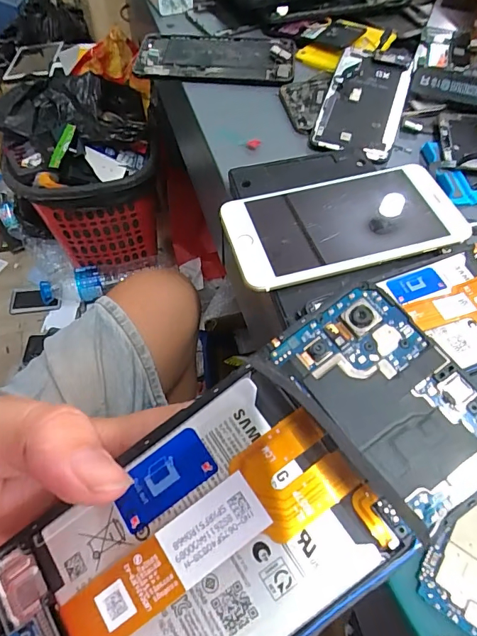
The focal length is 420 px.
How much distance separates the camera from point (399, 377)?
0.132m

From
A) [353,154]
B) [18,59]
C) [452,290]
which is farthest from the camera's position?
[18,59]

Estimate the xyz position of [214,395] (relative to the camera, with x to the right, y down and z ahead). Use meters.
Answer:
(-0.008, 0.026, 0.141)

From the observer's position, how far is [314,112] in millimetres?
372

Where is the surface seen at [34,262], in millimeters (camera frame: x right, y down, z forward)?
(-554, -149, 1144)

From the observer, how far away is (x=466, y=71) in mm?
384

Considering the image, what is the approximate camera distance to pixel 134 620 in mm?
120

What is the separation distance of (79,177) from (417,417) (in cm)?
89.2

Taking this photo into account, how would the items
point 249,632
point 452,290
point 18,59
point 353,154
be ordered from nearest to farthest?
point 249,632, point 452,290, point 353,154, point 18,59

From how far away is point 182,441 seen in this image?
5.40 inches

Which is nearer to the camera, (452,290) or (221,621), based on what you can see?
(221,621)

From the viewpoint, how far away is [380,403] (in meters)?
0.131

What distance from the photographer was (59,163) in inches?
33.73

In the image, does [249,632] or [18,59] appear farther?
[18,59]

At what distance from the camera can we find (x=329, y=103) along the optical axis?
36.8cm

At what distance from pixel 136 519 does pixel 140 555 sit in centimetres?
1.0

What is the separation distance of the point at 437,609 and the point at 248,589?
4.02 inches

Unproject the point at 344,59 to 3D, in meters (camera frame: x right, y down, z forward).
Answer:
(0.098, -0.239, 0.390)

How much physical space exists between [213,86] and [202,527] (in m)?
0.392

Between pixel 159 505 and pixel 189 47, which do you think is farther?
pixel 189 47

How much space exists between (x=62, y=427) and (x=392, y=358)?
0.351 ft

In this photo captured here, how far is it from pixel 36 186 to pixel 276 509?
0.883 metres

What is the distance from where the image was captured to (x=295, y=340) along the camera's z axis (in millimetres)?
143
